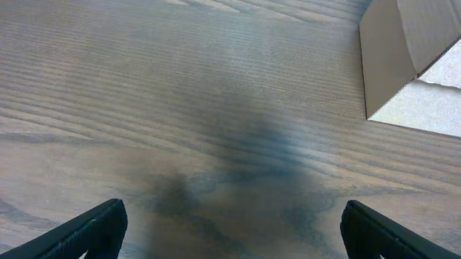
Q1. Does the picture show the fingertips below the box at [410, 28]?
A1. yes

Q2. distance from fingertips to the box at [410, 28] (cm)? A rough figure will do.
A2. 18 centimeters

